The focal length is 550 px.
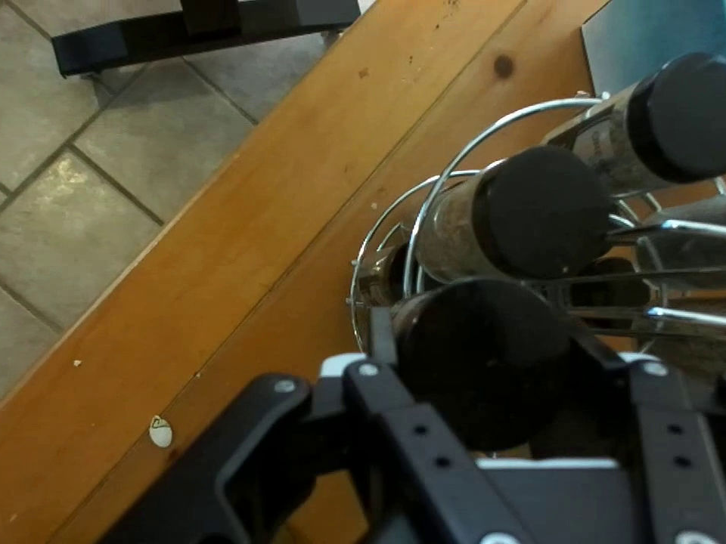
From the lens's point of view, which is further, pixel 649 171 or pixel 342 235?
pixel 342 235

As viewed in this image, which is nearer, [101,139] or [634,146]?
[634,146]

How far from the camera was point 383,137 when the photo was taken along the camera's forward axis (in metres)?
0.414

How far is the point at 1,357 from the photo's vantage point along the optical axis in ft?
3.719

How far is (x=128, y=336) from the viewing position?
374 mm

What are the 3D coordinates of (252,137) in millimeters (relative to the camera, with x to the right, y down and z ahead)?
(-79, -97, 399)

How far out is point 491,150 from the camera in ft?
1.405

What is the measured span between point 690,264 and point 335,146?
252 mm

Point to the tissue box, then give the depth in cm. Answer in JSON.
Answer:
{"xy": [653, 38], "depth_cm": 38.1}

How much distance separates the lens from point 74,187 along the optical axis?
1.187 meters

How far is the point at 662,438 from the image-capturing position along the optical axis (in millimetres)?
93

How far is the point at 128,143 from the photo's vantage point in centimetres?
121.2

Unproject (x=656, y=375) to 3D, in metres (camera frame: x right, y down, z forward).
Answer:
(0.064, 0.023, 0.121)

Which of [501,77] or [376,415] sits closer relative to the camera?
[376,415]

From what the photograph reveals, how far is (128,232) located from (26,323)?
271 mm

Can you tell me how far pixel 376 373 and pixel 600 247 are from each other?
107 millimetres

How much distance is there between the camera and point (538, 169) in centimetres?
18.6

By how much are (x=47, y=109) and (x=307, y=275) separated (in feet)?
3.512
